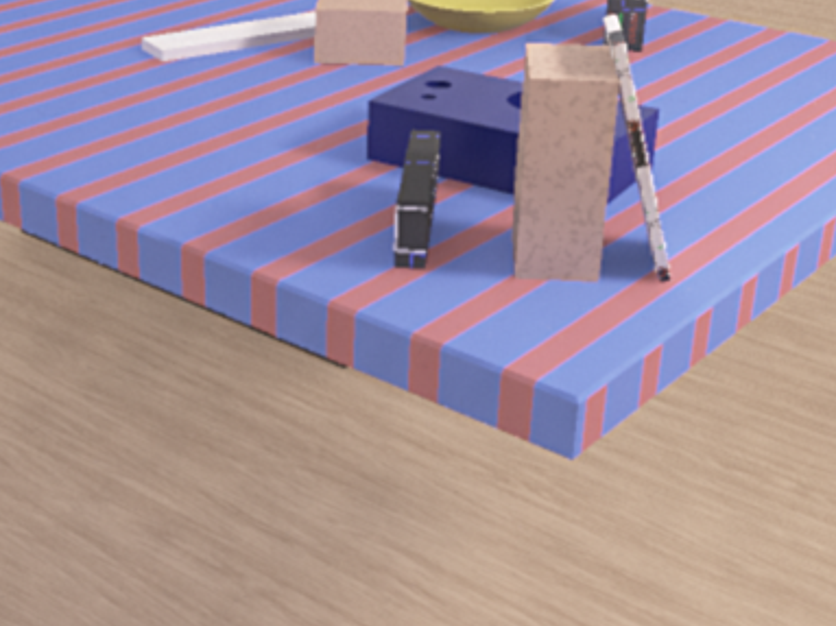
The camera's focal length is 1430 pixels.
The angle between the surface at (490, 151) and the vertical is 0°.
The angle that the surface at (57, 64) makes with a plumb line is 90°.
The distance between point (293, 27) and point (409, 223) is 15.4 inches.
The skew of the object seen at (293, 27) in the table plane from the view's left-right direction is 34°.
